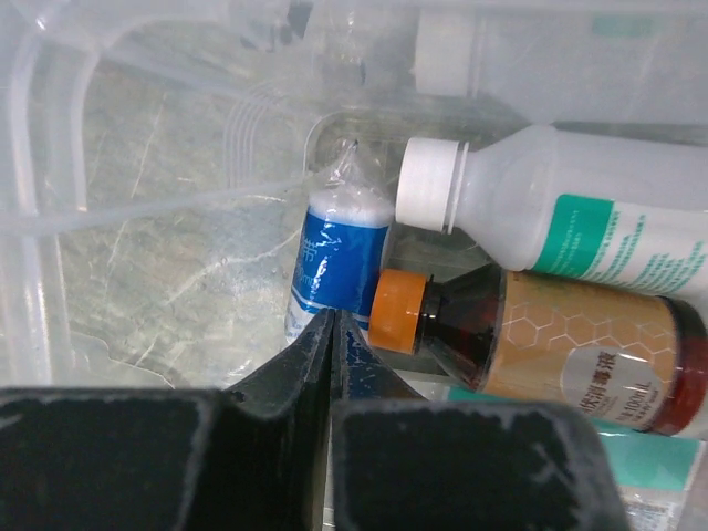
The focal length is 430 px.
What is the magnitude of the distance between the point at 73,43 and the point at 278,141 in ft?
0.340

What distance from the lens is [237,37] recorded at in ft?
0.565

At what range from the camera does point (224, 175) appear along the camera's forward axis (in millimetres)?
187

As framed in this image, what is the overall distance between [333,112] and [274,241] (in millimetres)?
59

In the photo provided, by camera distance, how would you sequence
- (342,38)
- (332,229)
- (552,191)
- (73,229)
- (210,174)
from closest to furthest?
1. (552,191)
2. (332,229)
3. (342,38)
4. (210,174)
5. (73,229)

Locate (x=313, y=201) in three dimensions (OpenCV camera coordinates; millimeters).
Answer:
(-13, -23, 148)

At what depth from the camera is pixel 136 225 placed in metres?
0.202

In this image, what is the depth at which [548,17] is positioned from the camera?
14.8 centimetres

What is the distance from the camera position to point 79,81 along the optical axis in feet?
0.629

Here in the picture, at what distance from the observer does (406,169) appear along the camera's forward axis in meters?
0.135

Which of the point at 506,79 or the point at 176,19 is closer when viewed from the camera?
the point at 506,79

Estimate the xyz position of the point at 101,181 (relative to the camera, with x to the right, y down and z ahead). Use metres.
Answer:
(-0.118, -0.040, 0.201)

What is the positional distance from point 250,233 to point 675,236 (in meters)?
0.152

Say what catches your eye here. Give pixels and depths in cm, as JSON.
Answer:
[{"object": "blue roll", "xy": [332, 260], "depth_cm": 14.6}, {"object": "white bottle", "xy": [575, 227], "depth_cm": 11.8}, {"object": "amber bottle", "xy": [575, 354], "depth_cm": 12.6}]

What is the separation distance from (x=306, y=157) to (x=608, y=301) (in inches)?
4.74

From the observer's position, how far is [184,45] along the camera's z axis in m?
0.178

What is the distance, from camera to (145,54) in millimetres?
182

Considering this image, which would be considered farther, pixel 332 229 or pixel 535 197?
pixel 332 229
